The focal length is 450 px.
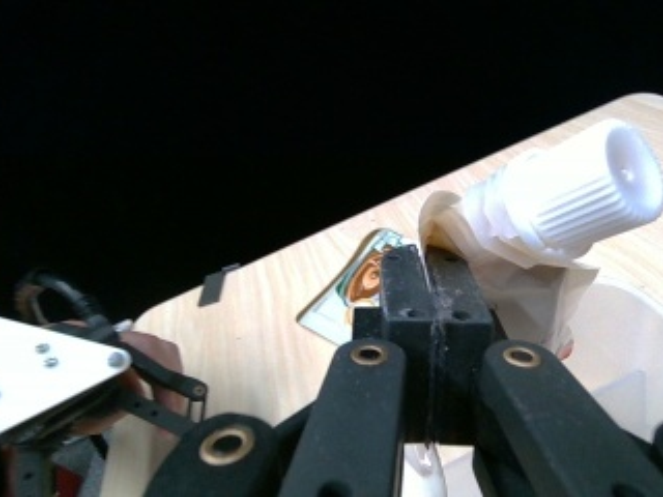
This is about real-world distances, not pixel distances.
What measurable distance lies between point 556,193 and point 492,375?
0.132ft

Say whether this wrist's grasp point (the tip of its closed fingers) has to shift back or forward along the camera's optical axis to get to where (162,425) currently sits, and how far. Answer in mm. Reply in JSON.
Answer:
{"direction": "forward", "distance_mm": 137}

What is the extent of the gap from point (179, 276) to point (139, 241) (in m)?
0.125

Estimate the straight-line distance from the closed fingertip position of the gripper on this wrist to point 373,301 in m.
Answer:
0.246

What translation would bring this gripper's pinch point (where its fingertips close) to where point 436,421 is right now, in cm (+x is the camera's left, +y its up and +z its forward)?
(0.1, -2.4, -3.3)

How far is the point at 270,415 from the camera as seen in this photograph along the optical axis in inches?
12.68

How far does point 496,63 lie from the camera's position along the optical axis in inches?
37.97

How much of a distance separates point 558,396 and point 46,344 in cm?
20.9

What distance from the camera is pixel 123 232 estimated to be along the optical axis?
105.5 centimetres

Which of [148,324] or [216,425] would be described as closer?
[216,425]

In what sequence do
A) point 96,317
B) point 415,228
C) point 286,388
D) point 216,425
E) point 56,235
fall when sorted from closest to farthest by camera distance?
point 216,425 → point 96,317 → point 286,388 → point 415,228 → point 56,235

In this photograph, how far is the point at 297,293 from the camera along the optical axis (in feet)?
1.354

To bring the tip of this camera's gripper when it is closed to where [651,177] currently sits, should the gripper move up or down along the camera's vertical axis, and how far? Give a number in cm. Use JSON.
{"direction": "up", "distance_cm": 2.0}

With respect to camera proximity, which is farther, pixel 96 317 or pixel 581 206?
pixel 96 317

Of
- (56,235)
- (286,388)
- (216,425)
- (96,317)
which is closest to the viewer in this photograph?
(216,425)

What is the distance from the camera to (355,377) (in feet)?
0.213

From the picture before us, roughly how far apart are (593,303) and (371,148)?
861 mm

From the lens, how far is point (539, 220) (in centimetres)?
8.7

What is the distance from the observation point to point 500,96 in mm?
1008

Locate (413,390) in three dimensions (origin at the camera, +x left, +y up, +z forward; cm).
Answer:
(-1.4, -2.5, 7.8)

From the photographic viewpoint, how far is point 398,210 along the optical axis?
0.455 metres

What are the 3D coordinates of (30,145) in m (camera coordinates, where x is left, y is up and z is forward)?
(0.580, 0.199, 0.926)

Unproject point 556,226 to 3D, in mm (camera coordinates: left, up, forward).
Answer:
(-45, 4, 85)

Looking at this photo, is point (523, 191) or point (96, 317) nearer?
point (523, 191)

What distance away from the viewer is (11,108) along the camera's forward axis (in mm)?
882

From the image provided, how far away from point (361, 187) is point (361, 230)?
63.5 centimetres

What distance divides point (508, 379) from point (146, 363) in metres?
0.232
